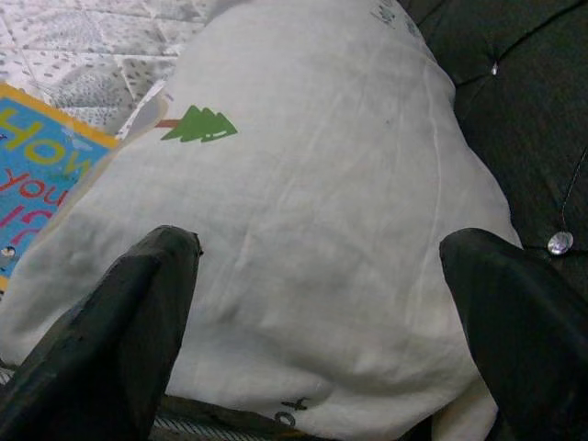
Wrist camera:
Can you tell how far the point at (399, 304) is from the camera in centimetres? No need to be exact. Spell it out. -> Twenty-two centimetres
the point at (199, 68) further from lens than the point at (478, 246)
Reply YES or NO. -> YES
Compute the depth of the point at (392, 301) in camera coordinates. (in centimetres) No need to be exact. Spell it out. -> Twenty-two centimetres
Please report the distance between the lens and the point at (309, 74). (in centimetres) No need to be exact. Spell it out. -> Twenty-nine centimetres
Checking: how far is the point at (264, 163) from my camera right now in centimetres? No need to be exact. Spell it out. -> Twenty-four centimetres
